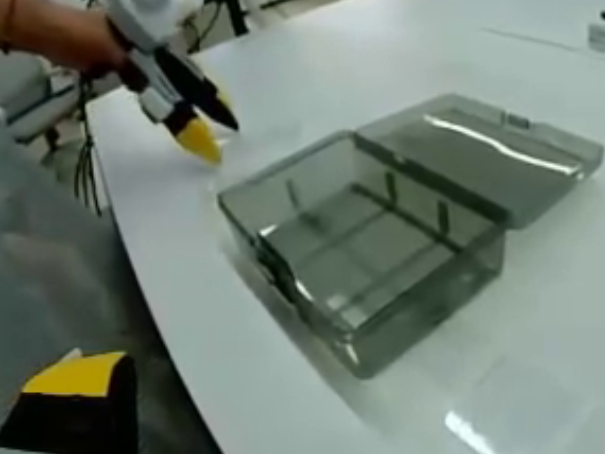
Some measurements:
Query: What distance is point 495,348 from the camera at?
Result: 21.9 cm
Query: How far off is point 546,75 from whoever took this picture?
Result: 44.2 cm
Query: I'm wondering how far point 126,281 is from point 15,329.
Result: 15.8 cm
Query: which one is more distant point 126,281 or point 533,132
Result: Point 126,281
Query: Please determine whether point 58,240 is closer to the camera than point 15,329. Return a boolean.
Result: False
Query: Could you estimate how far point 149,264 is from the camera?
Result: 35.5 cm
